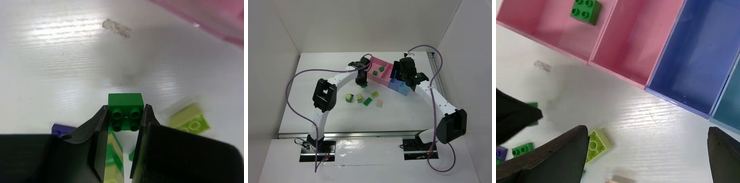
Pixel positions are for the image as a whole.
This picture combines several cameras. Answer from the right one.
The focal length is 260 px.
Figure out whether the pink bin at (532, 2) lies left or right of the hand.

left

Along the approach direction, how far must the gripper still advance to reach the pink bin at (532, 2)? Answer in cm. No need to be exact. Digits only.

26

